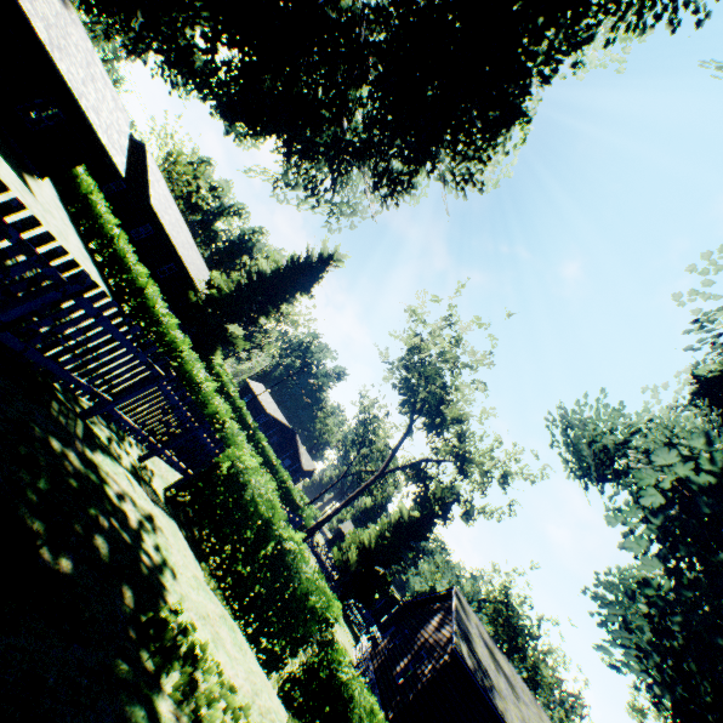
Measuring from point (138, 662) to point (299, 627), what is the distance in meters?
7.13

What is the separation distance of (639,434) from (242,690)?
16.6 metres

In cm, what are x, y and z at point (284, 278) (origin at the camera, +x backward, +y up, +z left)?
(-4049, 875, 805)

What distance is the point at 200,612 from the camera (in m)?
4.97

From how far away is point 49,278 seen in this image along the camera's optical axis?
393 centimetres

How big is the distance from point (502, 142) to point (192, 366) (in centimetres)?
1733

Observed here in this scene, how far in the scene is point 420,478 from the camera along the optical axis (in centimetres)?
2896

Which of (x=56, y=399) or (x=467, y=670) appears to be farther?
(x=467, y=670)

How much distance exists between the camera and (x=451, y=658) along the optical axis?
1498 centimetres

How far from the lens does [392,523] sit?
130 ft

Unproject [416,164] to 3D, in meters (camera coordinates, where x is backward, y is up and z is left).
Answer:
(-15.53, 7.99, -2.23)

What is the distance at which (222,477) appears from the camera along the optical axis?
11482 mm

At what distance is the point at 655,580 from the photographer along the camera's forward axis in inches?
390

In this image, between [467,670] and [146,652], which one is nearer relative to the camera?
[146,652]

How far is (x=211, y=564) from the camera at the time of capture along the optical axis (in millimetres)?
10232

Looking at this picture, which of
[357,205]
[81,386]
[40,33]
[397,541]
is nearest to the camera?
[81,386]

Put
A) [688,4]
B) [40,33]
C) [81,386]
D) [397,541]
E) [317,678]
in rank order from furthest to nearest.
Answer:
1. [397,541]
2. [40,33]
3. [688,4]
4. [317,678]
5. [81,386]

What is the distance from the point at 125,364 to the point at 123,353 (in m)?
0.27

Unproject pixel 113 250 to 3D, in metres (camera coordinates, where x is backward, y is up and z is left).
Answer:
(-21.87, 6.28, 13.96)

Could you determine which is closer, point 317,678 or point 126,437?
point 317,678

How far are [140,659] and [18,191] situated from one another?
59.3ft

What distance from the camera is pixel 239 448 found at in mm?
10857

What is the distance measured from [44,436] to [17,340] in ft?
3.67
